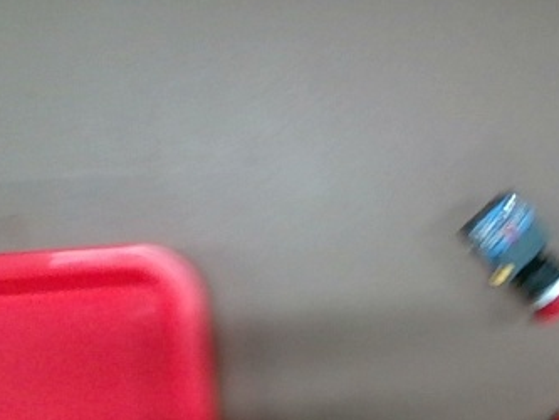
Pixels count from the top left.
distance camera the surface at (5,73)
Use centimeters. 39.7 centimeters or so.
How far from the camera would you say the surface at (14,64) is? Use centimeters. Estimated at 39.7 centimeters.
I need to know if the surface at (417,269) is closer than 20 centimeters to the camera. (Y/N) N
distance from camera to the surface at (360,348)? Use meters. That's 0.394 meters.
